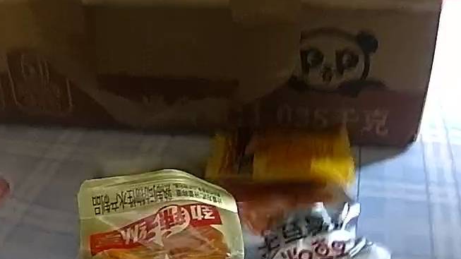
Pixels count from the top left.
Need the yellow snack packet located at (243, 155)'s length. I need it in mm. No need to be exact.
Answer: 69 mm
